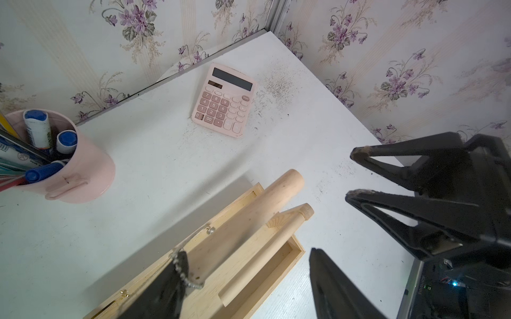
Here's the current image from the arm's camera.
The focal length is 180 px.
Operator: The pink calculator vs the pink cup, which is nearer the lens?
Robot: the pink cup
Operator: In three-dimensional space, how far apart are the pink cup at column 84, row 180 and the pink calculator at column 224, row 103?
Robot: 27.9 cm
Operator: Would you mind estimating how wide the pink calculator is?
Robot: 11.9 cm
